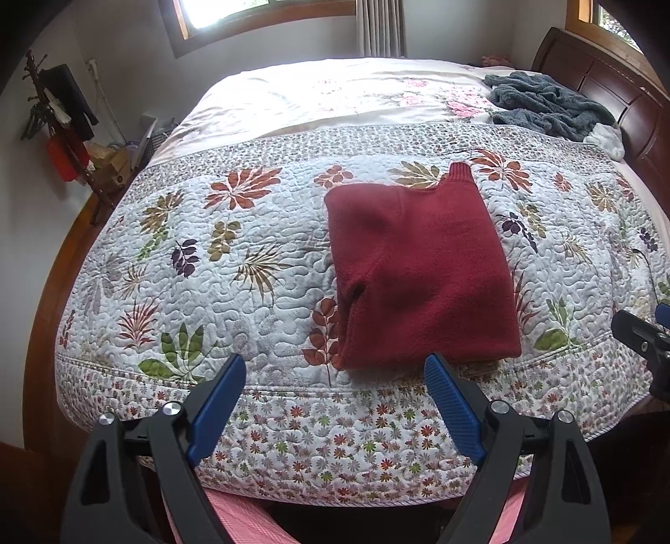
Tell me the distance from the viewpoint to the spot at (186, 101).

approx. 147.9 cm

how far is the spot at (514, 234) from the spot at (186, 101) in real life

approx. 240.5 cm

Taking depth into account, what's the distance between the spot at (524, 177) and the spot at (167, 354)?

approx. 77.9 cm

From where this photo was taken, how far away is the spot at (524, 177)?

approx. 43.7 cm

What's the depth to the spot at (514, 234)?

approx. 34.5 cm

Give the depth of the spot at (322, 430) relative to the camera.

approx. 25.5 cm

